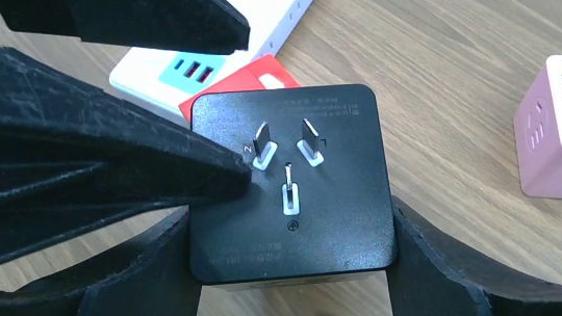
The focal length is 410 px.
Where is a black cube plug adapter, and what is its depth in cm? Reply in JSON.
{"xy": [252, 241], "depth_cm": 11.8}
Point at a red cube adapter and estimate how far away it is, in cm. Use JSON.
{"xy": [265, 73], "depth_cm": 20.3}
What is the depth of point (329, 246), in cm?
11.7
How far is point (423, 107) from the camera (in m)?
0.275
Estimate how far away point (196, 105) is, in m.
0.132
